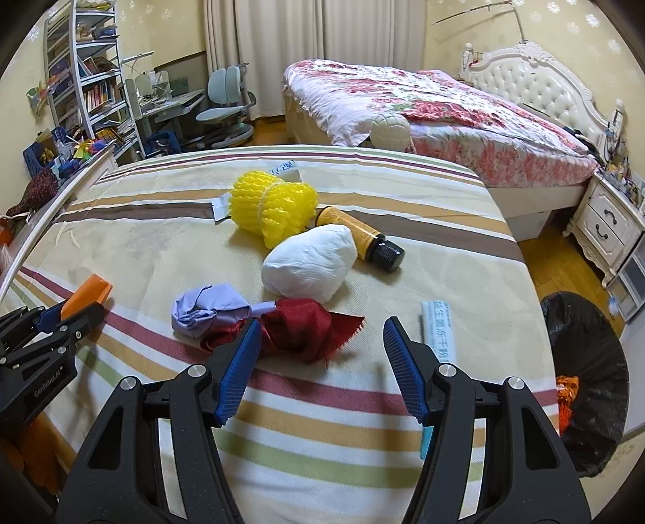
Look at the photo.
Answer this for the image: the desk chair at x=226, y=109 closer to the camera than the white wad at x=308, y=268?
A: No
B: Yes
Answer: A
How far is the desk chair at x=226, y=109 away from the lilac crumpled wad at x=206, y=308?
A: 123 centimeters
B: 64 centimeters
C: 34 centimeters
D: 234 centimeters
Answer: D
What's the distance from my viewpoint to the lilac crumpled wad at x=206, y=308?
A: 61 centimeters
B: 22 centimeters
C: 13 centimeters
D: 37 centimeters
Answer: C
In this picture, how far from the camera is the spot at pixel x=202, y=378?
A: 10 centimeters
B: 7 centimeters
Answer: B
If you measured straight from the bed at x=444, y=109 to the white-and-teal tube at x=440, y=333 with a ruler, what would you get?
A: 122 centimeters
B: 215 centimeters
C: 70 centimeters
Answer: C
